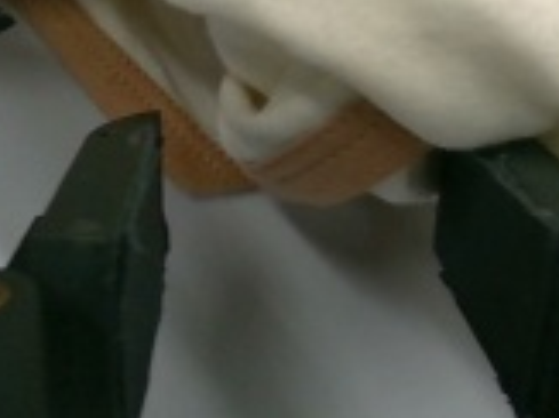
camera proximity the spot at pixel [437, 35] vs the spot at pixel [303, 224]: The spot at pixel [437, 35]
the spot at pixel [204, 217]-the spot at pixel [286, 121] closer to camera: The spot at pixel [286, 121]
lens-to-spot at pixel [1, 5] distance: 13.6 cm
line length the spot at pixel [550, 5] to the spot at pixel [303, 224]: 7.1 cm
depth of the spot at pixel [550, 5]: 8.6 cm
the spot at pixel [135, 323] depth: 7.6 cm
